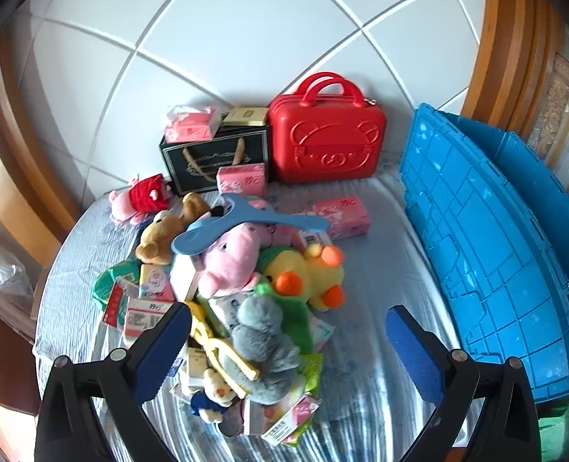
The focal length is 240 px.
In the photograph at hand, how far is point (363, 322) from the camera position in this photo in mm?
410

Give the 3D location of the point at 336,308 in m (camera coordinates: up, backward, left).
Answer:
(-0.149, -0.431, -0.100)

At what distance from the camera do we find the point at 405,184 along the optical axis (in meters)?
0.501

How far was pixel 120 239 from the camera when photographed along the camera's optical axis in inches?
21.31

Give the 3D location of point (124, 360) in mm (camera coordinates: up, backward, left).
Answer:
(-45, -60, 57)

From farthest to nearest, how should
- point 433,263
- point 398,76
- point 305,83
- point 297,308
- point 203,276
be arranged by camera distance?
1. point 398,76
2. point 305,83
3. point 433,263
4. point 297,308
5. point 203,276

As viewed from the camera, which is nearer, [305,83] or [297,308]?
[297,308]

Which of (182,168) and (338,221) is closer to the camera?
(338,221)

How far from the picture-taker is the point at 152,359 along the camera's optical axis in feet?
0.226

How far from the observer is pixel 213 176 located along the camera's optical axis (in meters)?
0.598

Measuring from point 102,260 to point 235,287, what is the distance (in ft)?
1.483

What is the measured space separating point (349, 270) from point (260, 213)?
0.733 feet

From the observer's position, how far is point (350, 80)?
1.856 feet

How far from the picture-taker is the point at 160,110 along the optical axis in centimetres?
53.5

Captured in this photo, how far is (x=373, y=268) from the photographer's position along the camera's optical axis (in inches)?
19.05

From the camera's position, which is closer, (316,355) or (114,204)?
(316,355)

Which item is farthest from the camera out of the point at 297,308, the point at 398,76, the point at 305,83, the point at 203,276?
the point at 398,76

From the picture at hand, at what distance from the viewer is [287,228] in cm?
43.9

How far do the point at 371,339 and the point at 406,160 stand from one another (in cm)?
40.1

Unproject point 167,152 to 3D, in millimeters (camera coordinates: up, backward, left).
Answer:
(196, -511, 291)

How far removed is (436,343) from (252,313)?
10.17 inches

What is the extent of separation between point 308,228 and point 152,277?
31.0 centimetres

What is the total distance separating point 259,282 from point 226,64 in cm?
53.5
